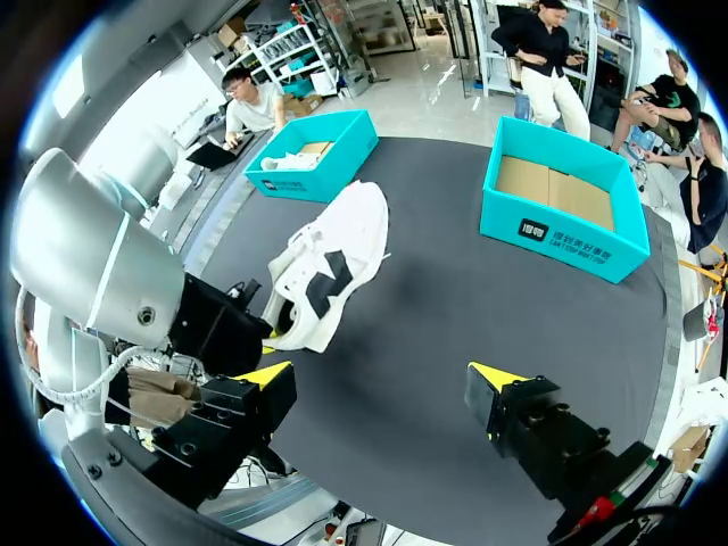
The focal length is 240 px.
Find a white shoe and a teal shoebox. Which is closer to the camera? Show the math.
White shoe: at (332, 256), depth ≈ 31.4 cm
Teal shoebox: at (560, 193), depth ≈ 46.0 cm
Depths: 31.4 < 46.0
Closer to the camera: white shoe
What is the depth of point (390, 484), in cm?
33.9
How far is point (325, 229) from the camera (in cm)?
31.4
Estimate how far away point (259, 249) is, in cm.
67.9
